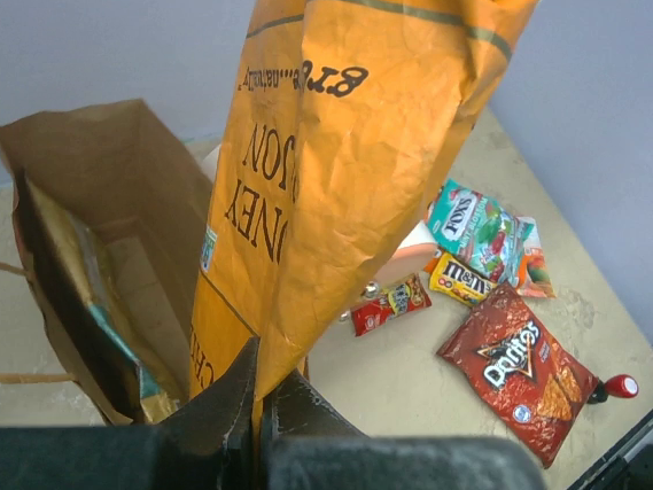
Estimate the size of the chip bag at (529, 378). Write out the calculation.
Actual size ~ 21.2 cm
Edges: (470, 316), (571, 422)
Size in the image = sqrt((571 - 470)**2 + (422 - 316)**2) = 146 px
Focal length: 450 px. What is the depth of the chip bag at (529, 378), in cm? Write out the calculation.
Depth = focal length * actual size / size in the image = 450 * 21.2 / 146 = 65.3 cm
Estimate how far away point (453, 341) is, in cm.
66.6
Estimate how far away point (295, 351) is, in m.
0.092
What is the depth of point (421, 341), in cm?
66.9
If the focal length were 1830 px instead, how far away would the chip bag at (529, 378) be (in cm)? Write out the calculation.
Depth = focal length * actual size / size in the image = 1830 * 21.2 / 146 = 265.7 cm
